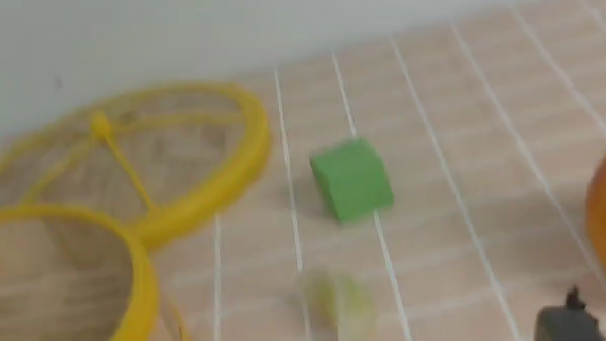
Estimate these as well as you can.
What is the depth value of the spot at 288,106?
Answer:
70.2 cm
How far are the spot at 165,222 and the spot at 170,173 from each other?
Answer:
5.1 cm
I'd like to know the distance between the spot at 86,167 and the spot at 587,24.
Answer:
37.5 cm
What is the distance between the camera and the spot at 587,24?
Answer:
67.9 cm
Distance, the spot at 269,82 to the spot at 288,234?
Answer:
21.8 cm
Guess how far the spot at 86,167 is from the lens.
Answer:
65.5 cm
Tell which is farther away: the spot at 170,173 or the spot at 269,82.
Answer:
the spot at 269,82
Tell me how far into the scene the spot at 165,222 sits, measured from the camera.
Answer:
57.9 cm
